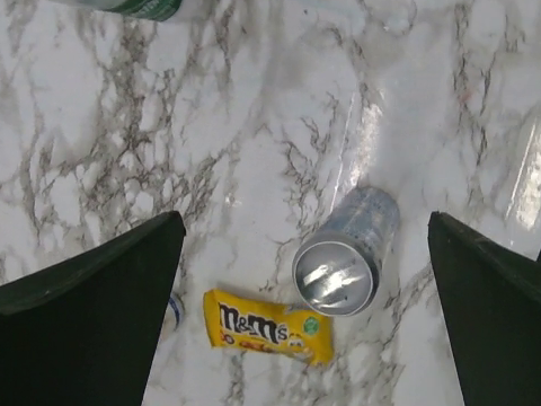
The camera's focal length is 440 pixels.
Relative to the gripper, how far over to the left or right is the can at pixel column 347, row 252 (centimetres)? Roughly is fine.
right by 2

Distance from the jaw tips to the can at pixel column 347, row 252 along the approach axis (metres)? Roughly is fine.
0.04

